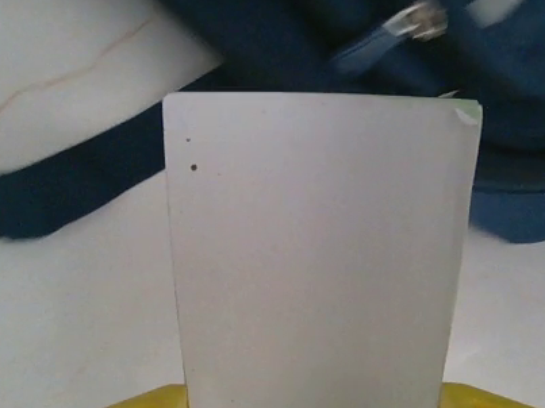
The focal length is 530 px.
Measured from the camera, point [245, 66] sits behind the white card at [318, 297] by 10.2 centimeters.
The white card at [318, 297] and point [388, 389] are 2.1 centimeters apart.
From the viewpoint of this photo, point [388, 180] is 7.8 centimeters away.
Of the two, point [388, 389] and point [133, 326], the one nearest the camera is point [388, 389].
Along the camera's viewing axis, point [337, 362] is 8.6 centimeters out.
Seen from the camera, point [261, 314] lies at a depth of 8.5 centimeters.
By my estimate, point [307, 405] is 9.0 centimeters from the camera.
